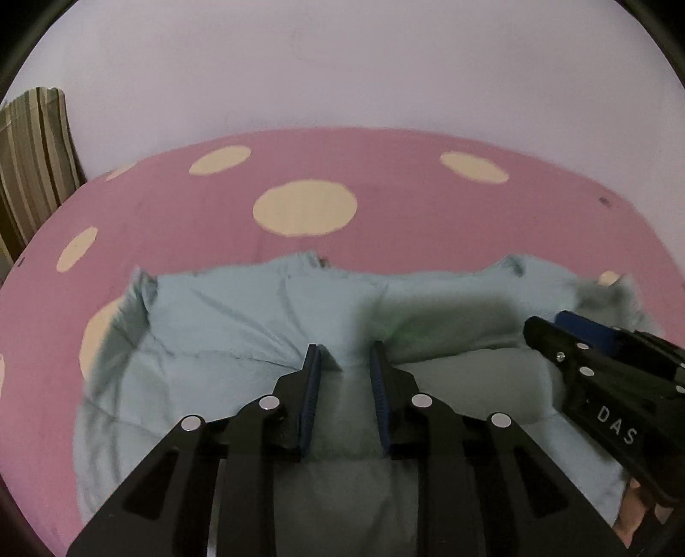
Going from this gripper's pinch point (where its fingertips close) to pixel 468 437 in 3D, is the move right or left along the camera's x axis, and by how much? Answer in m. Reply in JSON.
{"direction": "right", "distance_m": 0.036}

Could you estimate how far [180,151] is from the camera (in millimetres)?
418

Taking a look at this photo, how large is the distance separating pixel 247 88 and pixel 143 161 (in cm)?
30.7

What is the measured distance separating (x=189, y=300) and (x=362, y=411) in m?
0.13

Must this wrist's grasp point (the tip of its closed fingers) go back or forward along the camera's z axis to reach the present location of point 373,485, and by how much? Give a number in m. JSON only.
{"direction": "back", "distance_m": 0.050}

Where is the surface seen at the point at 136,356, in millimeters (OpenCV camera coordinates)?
(-138, 44, 129)

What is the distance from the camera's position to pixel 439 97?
374mm

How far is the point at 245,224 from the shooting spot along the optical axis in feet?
0.79

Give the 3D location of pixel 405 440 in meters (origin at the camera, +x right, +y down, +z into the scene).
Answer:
(0.017, 0.044, 0.067)

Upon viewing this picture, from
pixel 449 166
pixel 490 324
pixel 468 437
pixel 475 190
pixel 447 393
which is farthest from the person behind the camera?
pixel 449 166

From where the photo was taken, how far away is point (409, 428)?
71 millimetres

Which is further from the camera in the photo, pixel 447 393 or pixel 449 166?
pixel 449 166

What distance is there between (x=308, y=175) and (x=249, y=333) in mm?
230

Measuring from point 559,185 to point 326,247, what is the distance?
1.492 ft

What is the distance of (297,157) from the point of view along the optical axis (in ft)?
1.10

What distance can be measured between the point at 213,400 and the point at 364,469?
0.08m

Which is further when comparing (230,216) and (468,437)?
(230,216)

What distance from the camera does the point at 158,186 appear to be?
0.32 metres

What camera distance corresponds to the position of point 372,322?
0.429 feet

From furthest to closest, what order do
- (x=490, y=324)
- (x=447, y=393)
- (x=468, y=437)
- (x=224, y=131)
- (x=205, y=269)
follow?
(x=224, y=131), (x=205, y=269), (x=490, y=324), (x=447, y=393), (x=468, y=437)

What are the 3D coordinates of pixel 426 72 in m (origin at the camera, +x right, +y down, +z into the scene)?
(0.144, -0.391, 0.340)

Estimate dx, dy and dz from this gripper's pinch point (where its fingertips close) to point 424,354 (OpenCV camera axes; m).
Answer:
(0.042, -0.001, 0.002)

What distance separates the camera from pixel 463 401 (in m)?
0.10

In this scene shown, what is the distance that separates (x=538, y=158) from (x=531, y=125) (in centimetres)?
8.3

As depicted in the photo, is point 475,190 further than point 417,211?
Yes

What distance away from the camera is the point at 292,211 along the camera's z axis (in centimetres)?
25.3

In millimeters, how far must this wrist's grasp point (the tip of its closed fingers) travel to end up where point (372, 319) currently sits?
24
